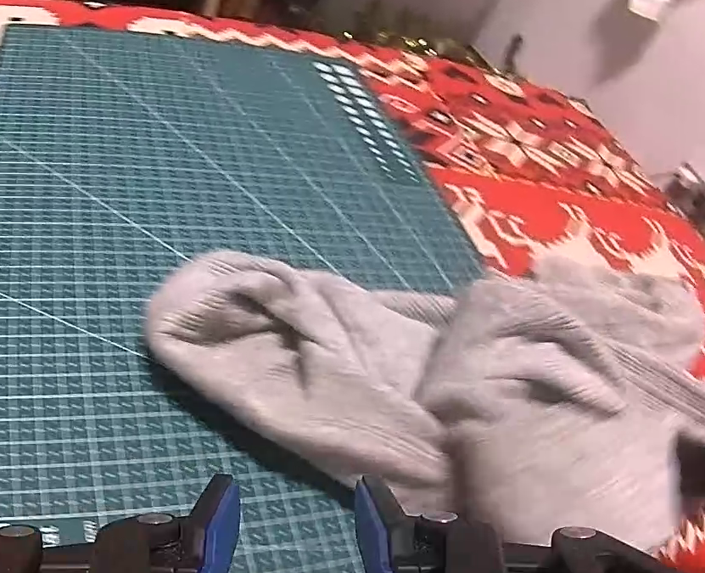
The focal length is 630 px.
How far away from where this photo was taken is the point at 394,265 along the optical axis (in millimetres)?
360

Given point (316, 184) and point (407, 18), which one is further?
point (407, 18)

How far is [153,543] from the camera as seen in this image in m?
0.097

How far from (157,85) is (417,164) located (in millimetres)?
193

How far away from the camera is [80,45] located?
1.383ft

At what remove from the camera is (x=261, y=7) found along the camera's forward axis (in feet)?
5.846

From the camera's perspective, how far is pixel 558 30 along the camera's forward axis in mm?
1699

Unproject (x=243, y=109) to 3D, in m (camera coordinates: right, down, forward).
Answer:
(-0.074, -0.124, 0.425)

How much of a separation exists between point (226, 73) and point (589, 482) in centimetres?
38.6

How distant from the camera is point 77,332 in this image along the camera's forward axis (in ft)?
0.818

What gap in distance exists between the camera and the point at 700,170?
133.2 cm

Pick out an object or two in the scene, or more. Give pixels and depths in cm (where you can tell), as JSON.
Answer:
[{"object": "crumpled grey knit garment", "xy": [437, 381]}, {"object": "green cutting mat", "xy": [148, 194], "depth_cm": 32.7}]

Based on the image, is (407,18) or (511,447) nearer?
(511,447)

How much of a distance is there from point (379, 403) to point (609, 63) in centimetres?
162.6

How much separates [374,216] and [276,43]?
243mm

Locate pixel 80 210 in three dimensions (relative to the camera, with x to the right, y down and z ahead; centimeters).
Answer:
(-13.8, -4.1, 30.1)

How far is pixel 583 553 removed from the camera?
87 mm

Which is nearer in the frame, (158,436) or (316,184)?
(158,436)
